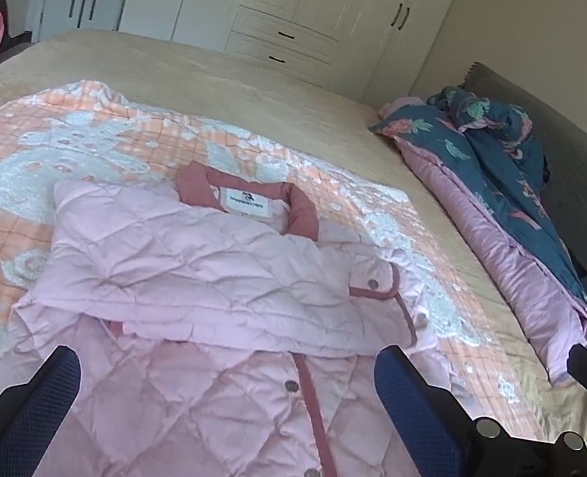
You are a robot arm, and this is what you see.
I'm trying to figure out if pixel (446, 75) or the collar at (304, 214) is closer to the camera. Which?
Answer:
The collar at (304, 214)
Which is closer to where the photo was taken from, the pink quilted jacket at (201, 394) or pixel (421, 146)?
Answer:
The pink quilted jacket at (201, 394)
Tell me how much more distant pixel (266, 112) is than pixel (404, 239). Answer in cm. Roughly is fine. Don't use digits.
Answer:
Twenty-nine centimetres
Estimate how far from the lens pixel (356, 332) is. Answer in cm. Roughly is fine. Don't use digits.
Answer:
Forty centimetres
Along the viewing direction, how far away is pixel (364, 67)? Answer in cm. Roughly is fine. Don't use digits.
Answer:
Two hundred sixty-eight centimetres
